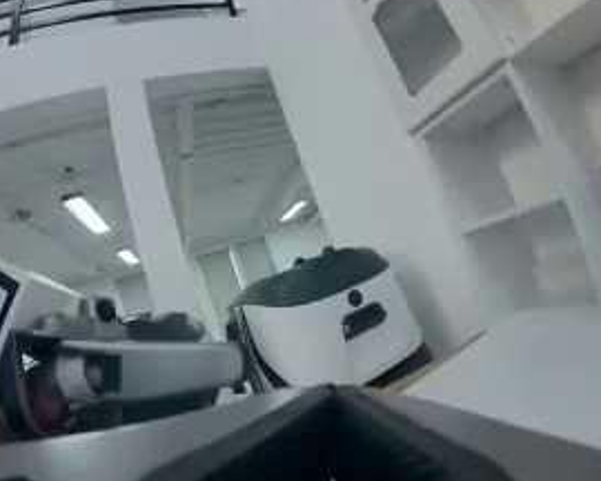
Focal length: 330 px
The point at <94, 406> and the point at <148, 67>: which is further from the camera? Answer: The point at <148, 67>.
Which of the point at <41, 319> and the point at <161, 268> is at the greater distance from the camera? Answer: The point at <161, 268>.
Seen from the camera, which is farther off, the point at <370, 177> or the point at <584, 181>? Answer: The point at <370, 177>.
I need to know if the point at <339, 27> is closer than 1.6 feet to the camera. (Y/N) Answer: N.
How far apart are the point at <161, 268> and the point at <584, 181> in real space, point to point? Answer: 5.3 feet.
